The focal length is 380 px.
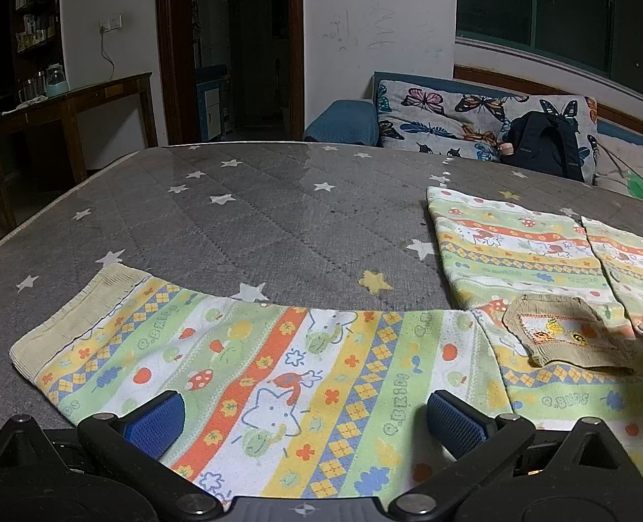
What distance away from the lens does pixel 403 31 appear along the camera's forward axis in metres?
1.621

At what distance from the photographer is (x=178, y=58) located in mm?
1897

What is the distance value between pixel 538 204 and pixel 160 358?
0.390 metres

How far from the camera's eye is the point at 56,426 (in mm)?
129

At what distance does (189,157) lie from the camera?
47.4 centimetres

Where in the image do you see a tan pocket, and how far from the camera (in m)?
[564, 335], 0.185 m

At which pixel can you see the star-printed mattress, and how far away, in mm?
[213,221], 301 mm

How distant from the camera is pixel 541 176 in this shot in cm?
46.3

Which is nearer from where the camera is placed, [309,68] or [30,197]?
[309,68]

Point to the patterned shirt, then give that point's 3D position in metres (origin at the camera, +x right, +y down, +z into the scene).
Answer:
(284,378), at (-0.016, 0.051, 0.157)

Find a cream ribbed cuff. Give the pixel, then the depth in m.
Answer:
(74, 310), 0.189 m

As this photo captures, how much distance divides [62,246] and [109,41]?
2312 mm

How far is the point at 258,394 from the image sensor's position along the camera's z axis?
0.490 ft

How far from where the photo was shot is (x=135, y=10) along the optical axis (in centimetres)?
168.0

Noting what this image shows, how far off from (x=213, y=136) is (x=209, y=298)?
122.37 inches

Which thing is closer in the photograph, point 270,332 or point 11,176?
point 270,332

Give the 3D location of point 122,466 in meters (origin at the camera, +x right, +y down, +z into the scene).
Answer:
(-0.041, 0.042, 0.062)

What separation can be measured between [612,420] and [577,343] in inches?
2.13

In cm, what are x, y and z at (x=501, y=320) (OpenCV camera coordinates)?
(10.3, 3.2, 19.7)

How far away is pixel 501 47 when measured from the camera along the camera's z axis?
1872 millimetres

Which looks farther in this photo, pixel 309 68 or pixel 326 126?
pixel 309 68
